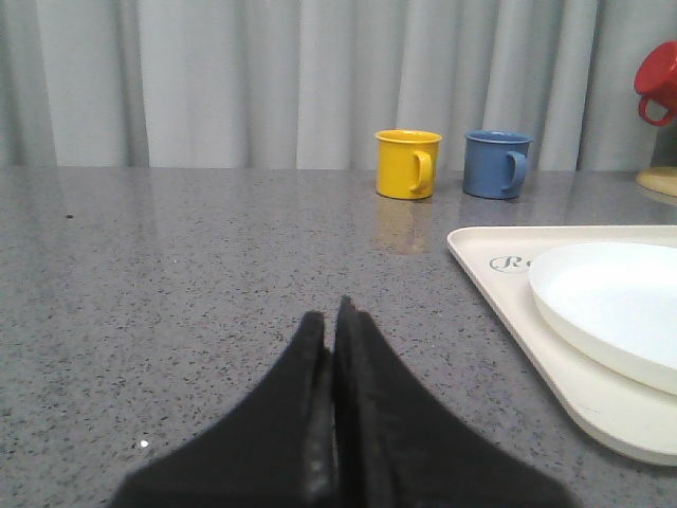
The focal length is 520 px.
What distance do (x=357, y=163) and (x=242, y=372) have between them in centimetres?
50.0

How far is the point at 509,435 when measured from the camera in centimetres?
23.2

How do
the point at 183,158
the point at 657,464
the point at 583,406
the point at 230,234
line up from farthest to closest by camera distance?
the point at 183,158 → the point at 230,234 → the point at 583,406 → the point at 657,464

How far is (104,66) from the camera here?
25.60 inches

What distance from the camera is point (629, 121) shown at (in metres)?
0.717

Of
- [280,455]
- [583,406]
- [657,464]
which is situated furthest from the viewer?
[583,406]

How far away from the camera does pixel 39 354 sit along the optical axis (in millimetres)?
285

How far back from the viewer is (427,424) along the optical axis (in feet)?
0.237

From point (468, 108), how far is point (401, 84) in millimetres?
100

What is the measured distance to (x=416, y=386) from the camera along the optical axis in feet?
0.278

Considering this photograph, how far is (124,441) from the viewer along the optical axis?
22.4 cm

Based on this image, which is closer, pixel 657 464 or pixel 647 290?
pixel 657 464

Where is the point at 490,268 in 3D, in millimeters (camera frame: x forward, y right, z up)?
(402, 117, -29)

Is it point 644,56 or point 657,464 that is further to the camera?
point 644,56

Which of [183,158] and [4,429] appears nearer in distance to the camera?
[4,429]

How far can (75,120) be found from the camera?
2.195 feet

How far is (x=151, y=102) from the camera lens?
0.670 metres

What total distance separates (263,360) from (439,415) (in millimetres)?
218

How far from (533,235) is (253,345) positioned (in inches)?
11.09

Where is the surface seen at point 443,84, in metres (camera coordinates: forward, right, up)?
(0.695, 0.139, 0.195)

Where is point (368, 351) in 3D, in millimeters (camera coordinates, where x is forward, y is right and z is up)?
(96, 5, -23)

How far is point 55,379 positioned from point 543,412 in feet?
0.789

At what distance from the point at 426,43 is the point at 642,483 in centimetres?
58.1
